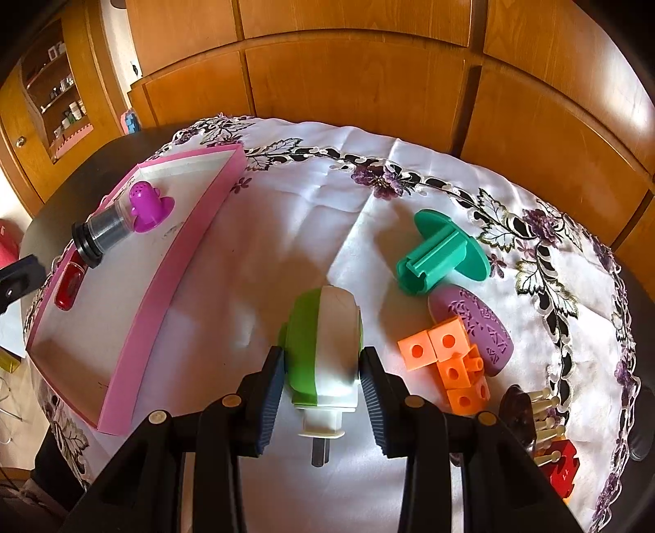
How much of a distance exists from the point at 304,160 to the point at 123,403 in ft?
0.96

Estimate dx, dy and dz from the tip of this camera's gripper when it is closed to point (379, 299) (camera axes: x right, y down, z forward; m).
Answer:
(0.040, -0.028, 0.046)

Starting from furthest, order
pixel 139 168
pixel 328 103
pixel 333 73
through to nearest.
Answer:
1. pixel 328 103
2. pixel 333 73
3. pixel 139 168

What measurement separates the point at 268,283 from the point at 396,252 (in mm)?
103

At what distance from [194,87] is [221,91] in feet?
0.30

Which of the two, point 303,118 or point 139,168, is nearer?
point 139,168

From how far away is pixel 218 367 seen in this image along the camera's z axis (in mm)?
150

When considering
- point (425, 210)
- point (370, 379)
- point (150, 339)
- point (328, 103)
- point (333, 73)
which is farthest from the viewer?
point (328, 103)

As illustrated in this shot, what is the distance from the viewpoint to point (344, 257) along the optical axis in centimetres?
19.3

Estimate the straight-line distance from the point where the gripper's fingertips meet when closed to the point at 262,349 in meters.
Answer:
0.05

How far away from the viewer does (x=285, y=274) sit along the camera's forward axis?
186 mm

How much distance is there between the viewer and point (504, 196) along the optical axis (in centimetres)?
23.4

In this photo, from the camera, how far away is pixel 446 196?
23.2cm

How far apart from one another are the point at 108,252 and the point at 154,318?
0.493 ft

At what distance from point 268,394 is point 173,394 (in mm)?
103

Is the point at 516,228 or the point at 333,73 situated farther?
the point at 333,73

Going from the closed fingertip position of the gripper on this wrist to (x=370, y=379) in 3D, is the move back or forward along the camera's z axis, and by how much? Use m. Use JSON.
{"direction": "back", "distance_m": 0.034}

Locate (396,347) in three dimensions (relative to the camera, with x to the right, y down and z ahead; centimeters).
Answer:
(4.8, 3.9, 15.6)

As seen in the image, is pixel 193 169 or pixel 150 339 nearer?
pixel 150 339

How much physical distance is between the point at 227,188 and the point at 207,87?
1.294ft

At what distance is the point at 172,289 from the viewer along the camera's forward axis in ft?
0.56

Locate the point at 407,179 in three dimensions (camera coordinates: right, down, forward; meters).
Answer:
(0.095, -0.118, 0.248)

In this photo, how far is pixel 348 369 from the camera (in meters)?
0.11

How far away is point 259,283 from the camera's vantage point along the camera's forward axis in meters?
0.18

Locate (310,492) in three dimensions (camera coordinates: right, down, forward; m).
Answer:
(-0.007, 0.117, 0.109)

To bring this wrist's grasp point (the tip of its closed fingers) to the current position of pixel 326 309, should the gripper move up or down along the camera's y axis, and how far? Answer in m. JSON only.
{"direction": "up", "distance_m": 0.026}

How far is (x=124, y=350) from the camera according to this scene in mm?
119
